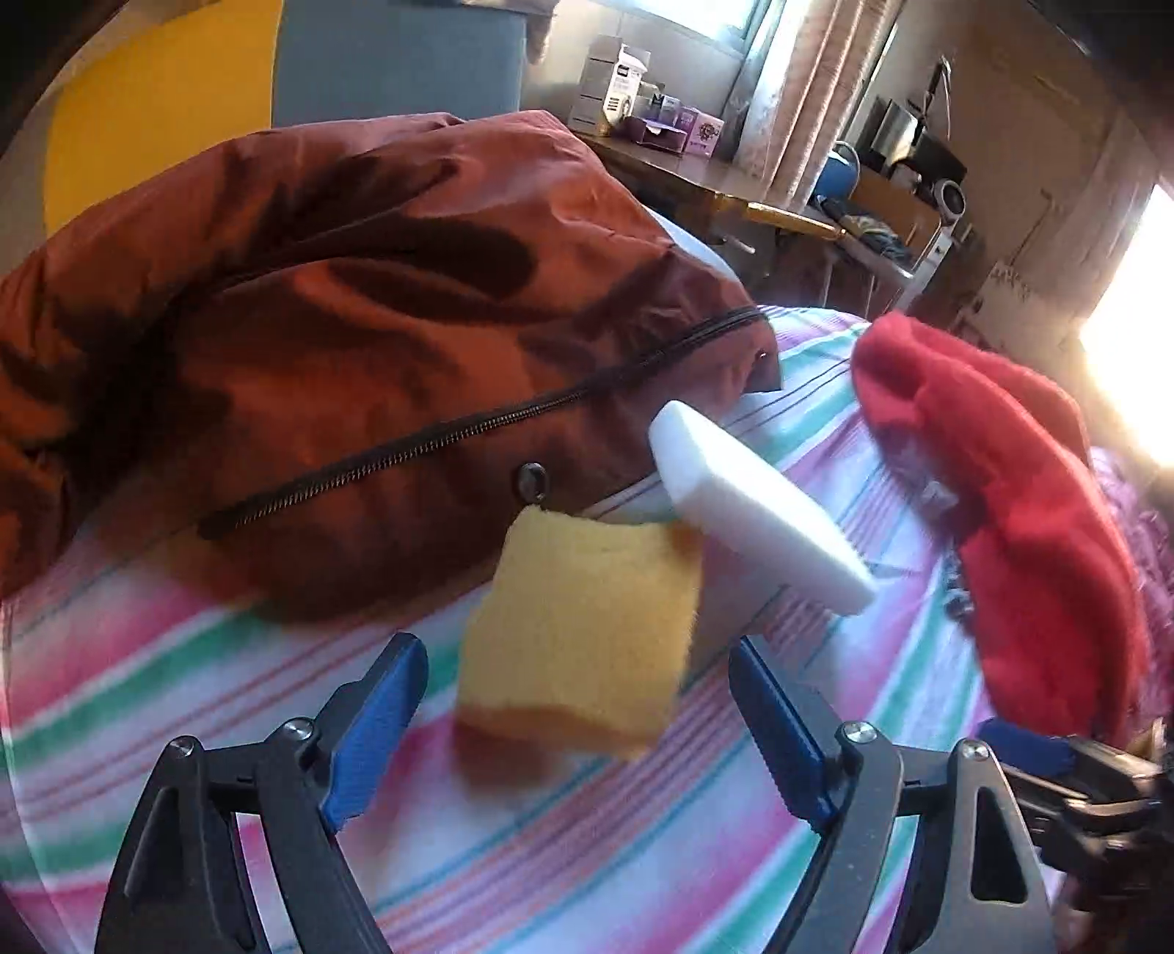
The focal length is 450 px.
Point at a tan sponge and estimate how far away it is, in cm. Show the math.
Pixel: (577, 641)
Edges: (478, 607), (688, 649)
Apparent size = sqrt((688 - 478)^2 + (649 - 607)^2) = 214 px
True size ≈ 5.4 cm
Distance = focal length * true size / apparent size = 450 * 5.4 / 214 = 11.4 cm
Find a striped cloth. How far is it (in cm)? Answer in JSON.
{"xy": [483, 846], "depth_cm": 10.0}
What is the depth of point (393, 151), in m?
0.12
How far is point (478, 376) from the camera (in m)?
0.15
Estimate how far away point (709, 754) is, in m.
0.13
